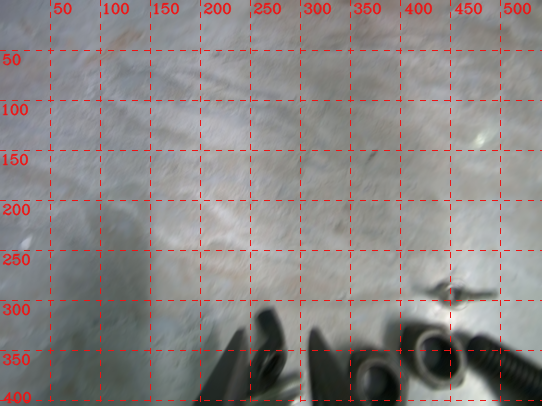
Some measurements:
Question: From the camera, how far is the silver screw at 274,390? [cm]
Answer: It's roughly 11.1 cm from the lens.

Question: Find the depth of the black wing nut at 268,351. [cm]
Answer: Maybe 10.9 cm.

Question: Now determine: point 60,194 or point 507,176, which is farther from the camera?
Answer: It would be point 60,194.

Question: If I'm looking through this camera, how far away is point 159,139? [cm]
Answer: Estimated at 16.5 cm.

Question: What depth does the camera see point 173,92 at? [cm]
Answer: It's 17.6 cm away.

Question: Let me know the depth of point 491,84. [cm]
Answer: Approximately 15.1 cm.

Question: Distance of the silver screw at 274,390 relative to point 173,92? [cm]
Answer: ~19.3 cm

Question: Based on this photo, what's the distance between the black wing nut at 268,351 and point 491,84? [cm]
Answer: About 21.2 cm, straight-line.

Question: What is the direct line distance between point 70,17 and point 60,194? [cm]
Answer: Straight line: 17.0 cm.

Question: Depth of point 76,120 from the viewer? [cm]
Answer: 17.8 cm or so.

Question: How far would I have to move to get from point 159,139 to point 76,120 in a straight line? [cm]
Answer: Approximately 7.2 cm.

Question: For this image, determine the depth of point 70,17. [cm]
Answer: That's 21.7 cm.

